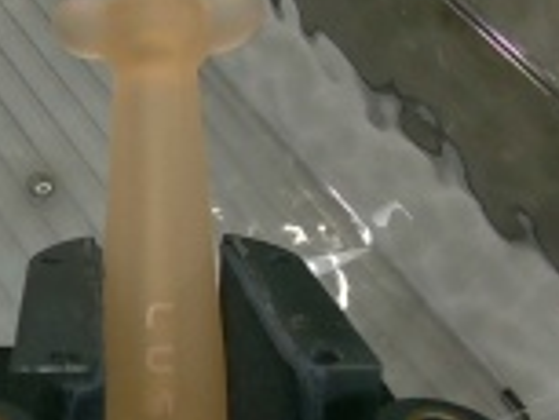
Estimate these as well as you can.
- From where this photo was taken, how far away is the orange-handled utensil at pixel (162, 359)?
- About 0.081 m
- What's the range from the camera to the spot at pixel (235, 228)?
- About 0.227 m
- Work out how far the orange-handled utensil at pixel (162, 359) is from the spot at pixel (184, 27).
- About 0.035 m
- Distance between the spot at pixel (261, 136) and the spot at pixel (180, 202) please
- About 0.165 m
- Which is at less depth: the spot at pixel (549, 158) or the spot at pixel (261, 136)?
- The spot at pixel (549, 158)
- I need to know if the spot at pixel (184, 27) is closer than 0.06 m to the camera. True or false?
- False
